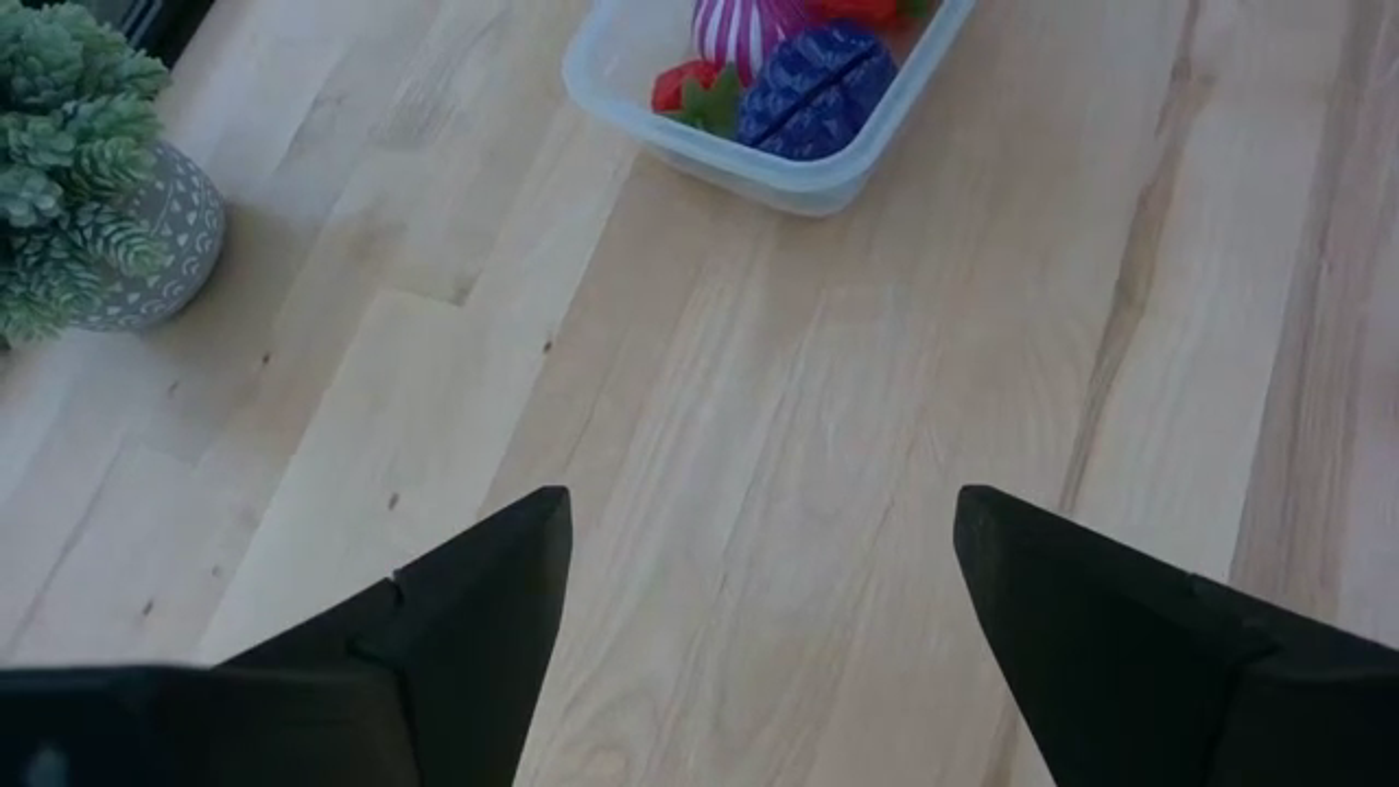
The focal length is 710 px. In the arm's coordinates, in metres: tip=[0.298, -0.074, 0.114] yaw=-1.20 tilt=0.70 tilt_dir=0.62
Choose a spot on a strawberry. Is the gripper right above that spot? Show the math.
Strawberry: at (667, 95)
Where the gripper would land: (819, 584)
Error right in the image ≈ -0.044 m
Error up in the image ≈ 0.173 m
Image right, in the arm's axes = (cos(yaw), sin(yaw)) = (cos(-1.20), sin(-1.20)) = (0.362, -0.932)
Image up, in the arm's axes = (-sin(yaw), cos(yaw)) = (0.932, 0.362)
Move = error right × image right + error up × image up = -0.044 × (0.362, -0.932) + 0.173 × (0.932, 0.362) = (0.145, 0.104) m
Goal = tip + move = (0.298, -0.074) + (0.145, 0.104) = (0.443, 0.030) m
Length of the move = √(0.145² + 0.104²) = 0.178 m
Lined up (within 0.02 m)? 0.178 ≥ 0.02, so no
